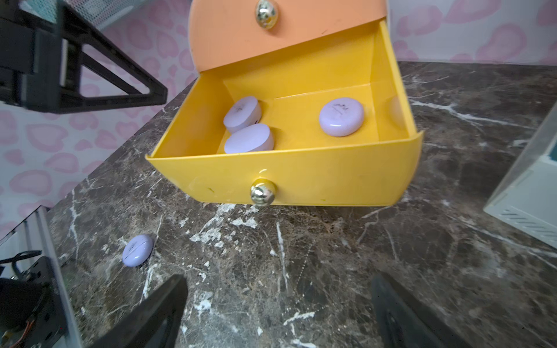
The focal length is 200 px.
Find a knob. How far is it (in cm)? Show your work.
Position in the image: (264, 189)
Edge pixels: (263, 179), (263, 206)
Size in pixels = 206 - 179 = 27 px
True size: about 2.1 cm
Depth = focal length * true size / size in pixels = 200 * 2.1 / 27 = 15.6 cm
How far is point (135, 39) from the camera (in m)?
0.58
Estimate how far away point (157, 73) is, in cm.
64.6
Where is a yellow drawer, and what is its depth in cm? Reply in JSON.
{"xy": [356, 169], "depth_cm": 13.5}
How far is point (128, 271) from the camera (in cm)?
32.9
